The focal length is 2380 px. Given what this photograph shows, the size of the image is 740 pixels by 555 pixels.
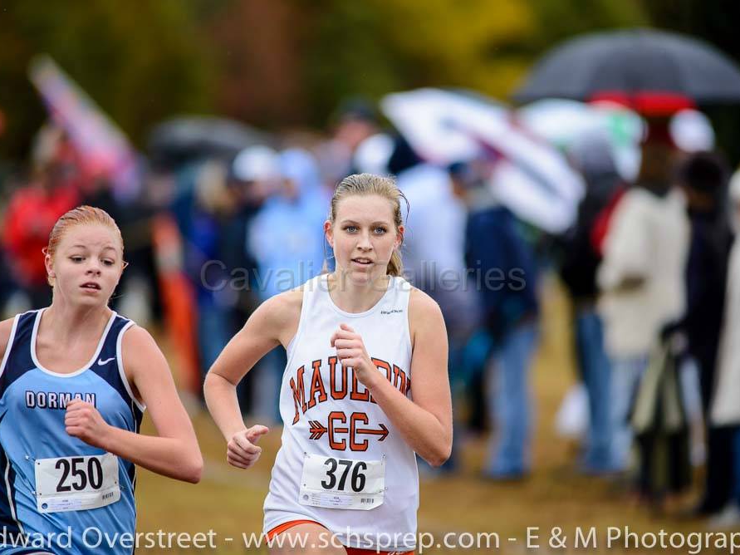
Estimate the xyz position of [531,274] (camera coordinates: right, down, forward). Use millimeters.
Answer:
(1330, -24, 19566)

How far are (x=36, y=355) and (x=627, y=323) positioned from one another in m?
10.4

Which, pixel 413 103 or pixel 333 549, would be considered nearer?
pixel 333 549

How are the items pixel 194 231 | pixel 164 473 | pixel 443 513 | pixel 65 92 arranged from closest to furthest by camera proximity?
pixel 164 473
pixel 443 513
pixel 194 231
pixel 65 92

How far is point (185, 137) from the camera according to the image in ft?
109

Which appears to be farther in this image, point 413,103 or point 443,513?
point 413,103

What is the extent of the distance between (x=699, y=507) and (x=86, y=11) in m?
55.5

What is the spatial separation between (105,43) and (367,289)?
2435 inches

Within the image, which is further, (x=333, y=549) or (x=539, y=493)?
(x=539, y=493)

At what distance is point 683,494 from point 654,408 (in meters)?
1.03

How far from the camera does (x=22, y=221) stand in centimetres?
2326

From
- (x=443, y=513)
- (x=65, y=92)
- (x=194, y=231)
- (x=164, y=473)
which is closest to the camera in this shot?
(x=164, y=473)

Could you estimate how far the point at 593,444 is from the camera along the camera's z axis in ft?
63.1

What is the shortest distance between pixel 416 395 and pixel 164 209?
25.1m

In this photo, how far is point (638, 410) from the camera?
52.2 feet

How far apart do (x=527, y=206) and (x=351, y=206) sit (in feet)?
56.5

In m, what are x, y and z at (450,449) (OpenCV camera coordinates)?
(0.26, 0.55, 7.69)

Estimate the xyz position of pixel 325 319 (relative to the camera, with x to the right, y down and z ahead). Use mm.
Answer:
(-148, 141, 7988)

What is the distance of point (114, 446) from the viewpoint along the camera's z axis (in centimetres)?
710

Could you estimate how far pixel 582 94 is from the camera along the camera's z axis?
716 inches

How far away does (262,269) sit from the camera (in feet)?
78.0

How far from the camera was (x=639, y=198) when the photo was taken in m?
17.4

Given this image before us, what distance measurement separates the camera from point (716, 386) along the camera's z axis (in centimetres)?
1594
